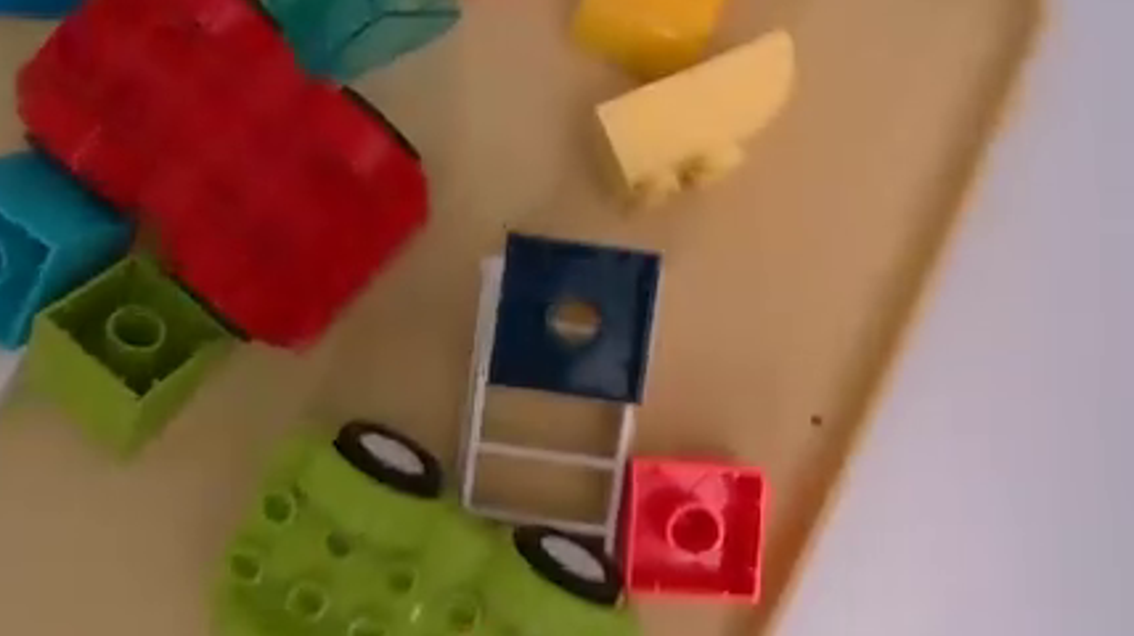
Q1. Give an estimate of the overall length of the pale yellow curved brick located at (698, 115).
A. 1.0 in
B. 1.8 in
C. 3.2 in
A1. B

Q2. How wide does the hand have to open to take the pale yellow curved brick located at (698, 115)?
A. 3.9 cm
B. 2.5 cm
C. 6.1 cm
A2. B

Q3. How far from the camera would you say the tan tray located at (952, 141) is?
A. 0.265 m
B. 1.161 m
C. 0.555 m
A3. A

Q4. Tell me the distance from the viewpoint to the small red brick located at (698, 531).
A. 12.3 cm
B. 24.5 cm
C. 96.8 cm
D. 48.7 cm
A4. B

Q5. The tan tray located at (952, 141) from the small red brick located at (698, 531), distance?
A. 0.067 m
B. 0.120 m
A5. B

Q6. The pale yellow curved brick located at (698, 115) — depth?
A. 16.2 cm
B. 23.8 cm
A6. B

